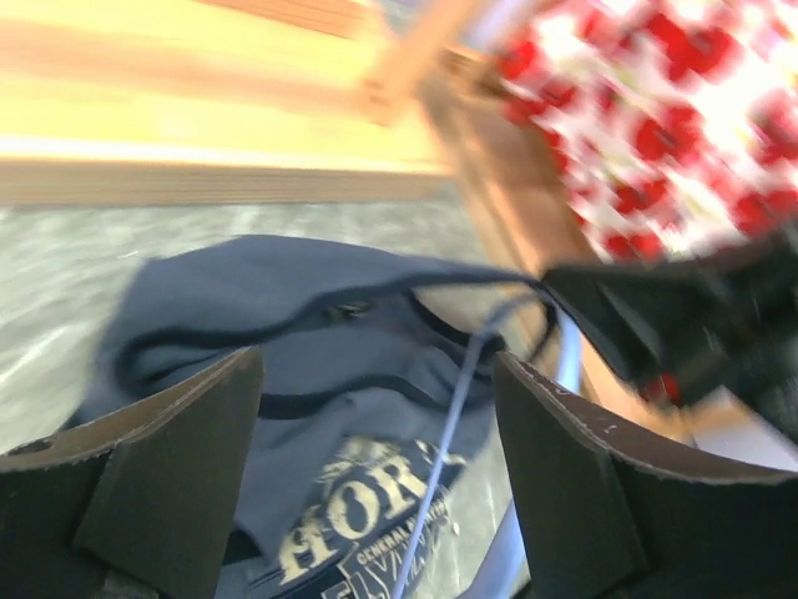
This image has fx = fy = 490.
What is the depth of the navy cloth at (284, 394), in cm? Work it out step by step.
True size ≈ 22.0 cm
Opposite edges: (114, 315), (429, 463)
Apparent size = √((429 − 114)² + (463 − 315)²) = 348 px
Depth = focal length × true size ÷ apparent size = 490 × 22.0 ÷ 348 = 31.0 cm
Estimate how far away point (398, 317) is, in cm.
40.7
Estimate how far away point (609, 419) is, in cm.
9.1
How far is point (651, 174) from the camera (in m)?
0.449
